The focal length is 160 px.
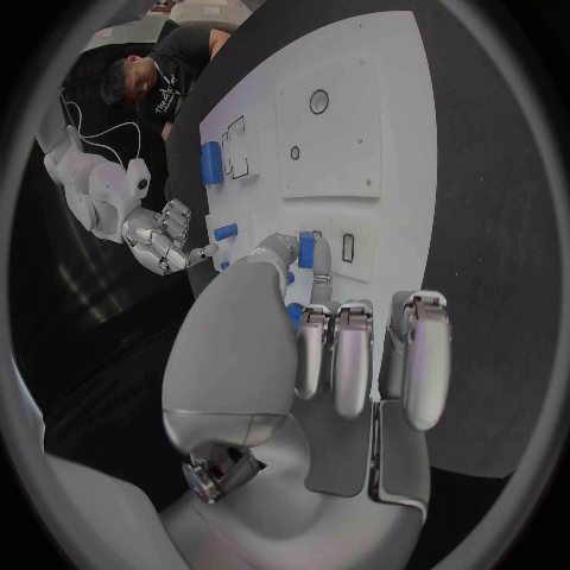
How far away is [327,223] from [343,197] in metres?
0.027

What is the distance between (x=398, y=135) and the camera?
94mm

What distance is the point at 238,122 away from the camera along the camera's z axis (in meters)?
0.172

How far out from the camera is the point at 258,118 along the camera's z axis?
0.170m

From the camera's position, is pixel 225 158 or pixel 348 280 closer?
pixel 348 280

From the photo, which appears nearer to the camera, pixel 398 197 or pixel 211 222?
pixel 398 197

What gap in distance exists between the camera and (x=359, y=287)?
0.549 feet

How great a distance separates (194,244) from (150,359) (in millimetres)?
892

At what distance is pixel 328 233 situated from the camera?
0.161m

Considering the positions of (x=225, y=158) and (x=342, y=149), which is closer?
(x=342, y=149)

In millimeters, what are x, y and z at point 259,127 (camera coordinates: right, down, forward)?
(-37, -171, 175)

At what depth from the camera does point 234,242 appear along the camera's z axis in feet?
0.879

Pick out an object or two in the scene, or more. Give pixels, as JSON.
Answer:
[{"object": "small blue peg", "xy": [304, 249]}]

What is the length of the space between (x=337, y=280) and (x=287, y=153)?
0.130m

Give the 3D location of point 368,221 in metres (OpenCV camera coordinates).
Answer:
(0.075, -0.048, 0.132)

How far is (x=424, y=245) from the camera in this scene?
0.111 m

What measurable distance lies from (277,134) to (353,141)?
0.098 metres

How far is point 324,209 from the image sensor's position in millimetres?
163
